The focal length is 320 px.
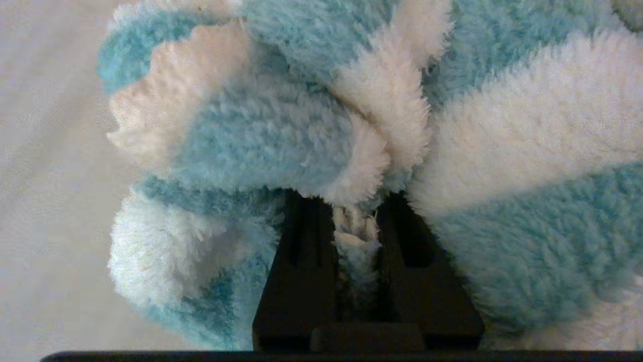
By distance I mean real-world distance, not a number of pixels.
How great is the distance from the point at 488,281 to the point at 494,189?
2.4cm

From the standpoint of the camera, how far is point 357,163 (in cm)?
8.8

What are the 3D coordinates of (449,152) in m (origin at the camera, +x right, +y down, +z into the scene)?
(0.036, -0.008, 0.091)

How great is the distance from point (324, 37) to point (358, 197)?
4.3cm

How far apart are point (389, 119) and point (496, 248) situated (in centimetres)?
4.3

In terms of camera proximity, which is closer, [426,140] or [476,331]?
[476,331]

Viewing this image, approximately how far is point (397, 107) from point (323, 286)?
0.05m

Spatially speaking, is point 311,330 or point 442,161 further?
point 442,161

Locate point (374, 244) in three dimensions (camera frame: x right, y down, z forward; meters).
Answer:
(0.014, 0.017, 0.089)

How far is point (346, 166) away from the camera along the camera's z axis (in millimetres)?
88

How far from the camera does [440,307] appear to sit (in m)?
0.07

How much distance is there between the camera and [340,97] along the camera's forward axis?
0.284ft

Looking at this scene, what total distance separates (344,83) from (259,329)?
0.198 feet

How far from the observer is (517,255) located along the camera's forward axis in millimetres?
81

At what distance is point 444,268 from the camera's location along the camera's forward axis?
7.8 cm

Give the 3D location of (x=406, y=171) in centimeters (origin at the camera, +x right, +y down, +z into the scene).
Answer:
(2.4, -0.3, 9.4)

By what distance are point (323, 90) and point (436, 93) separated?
33mm

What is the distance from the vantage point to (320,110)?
0.275 ft

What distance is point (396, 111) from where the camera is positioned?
8.6 centimetres

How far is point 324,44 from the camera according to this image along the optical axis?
0.08 metres

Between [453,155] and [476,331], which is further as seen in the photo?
[453,155]
